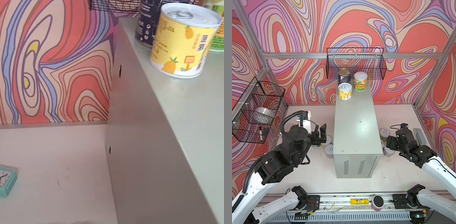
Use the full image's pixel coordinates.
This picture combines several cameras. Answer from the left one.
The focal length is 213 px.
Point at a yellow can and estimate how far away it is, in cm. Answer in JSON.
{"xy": [184, 39], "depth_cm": 24.9}
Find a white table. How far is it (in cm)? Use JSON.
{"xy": [51, 161], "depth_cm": 60.6}
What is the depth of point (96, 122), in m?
0.755
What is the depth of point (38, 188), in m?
0.545
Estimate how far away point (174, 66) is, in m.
0.272
